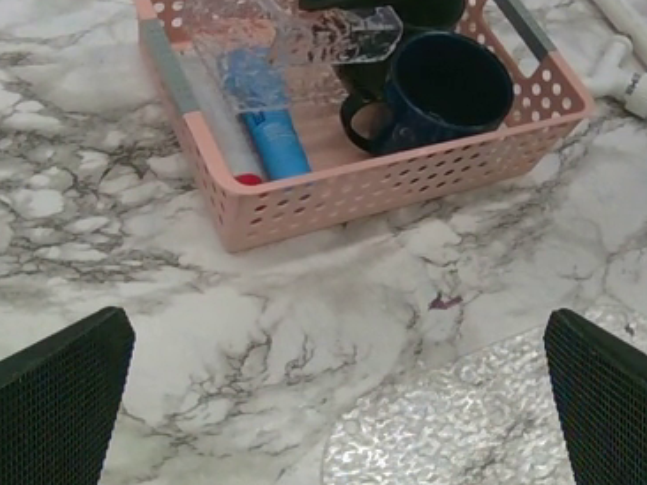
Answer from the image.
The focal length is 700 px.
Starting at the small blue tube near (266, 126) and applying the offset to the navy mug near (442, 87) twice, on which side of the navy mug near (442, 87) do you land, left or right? right
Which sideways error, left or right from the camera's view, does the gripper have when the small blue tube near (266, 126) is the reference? right
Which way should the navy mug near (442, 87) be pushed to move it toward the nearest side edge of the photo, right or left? right
